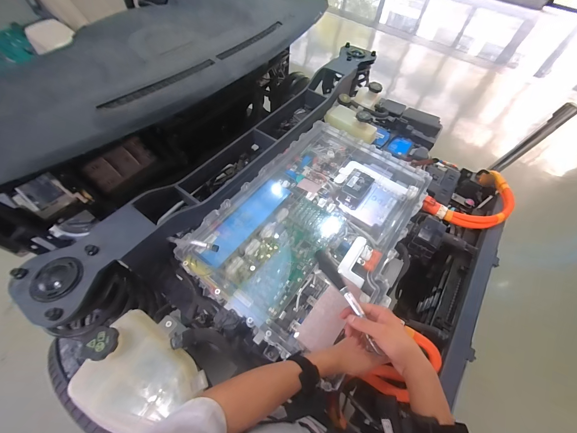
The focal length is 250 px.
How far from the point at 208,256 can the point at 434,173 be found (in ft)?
2.836

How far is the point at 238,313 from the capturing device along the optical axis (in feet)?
1.799

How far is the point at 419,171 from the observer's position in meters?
0.784

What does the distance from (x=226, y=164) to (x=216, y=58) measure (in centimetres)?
28.8

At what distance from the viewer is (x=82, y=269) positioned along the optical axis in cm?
45.7

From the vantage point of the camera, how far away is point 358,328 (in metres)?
0.391

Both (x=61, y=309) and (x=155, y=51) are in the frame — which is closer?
(x=61, y=309)

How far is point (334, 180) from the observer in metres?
0.783

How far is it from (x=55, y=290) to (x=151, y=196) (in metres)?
0.252

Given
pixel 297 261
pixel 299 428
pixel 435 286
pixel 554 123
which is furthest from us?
pixel 554 123

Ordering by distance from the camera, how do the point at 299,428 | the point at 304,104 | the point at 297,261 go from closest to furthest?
the point at 299,428 → the point at 297,261 → the point at 304,104

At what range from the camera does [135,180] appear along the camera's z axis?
693mm

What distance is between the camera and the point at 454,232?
2.738 ft

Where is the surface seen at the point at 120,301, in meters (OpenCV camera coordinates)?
(-0.358, 0.182, 0.526)

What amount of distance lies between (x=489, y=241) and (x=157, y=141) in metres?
1.016

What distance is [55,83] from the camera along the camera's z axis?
0.543m

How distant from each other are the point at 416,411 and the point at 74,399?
53.1cm

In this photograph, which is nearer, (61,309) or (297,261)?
(61,309)

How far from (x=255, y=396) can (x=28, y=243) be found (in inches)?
33.80

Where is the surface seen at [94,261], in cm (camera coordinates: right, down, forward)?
(-36.6, 8.4, 46.3)

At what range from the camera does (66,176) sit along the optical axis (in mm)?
582

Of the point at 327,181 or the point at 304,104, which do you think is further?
the point at 304,104

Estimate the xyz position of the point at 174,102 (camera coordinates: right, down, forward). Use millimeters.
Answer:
(-258, -259, 559)
